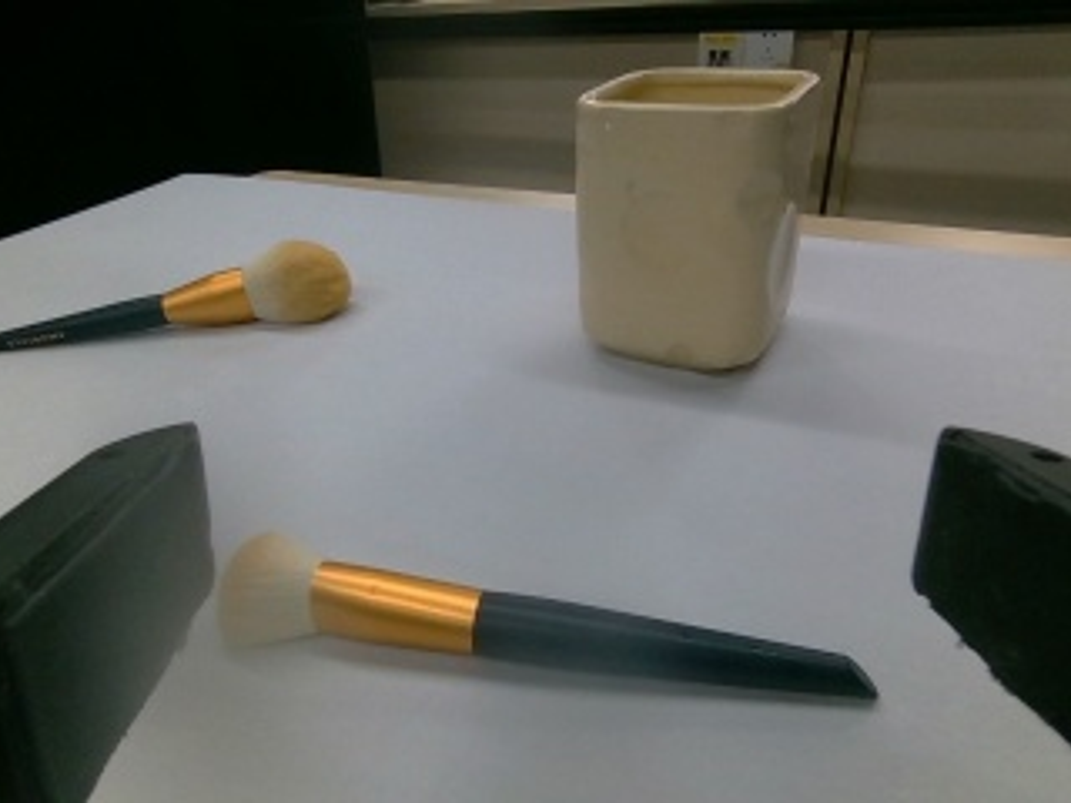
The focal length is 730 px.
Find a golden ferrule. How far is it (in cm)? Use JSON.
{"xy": [373, 607], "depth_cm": 19.5}
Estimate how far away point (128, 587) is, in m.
0.072
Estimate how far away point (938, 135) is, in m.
1.283
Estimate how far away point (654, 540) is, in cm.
22.7
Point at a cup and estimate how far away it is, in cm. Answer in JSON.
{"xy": [694, 135], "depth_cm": 25.7}
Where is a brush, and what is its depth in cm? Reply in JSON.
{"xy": [296, 593], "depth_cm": 19.7}
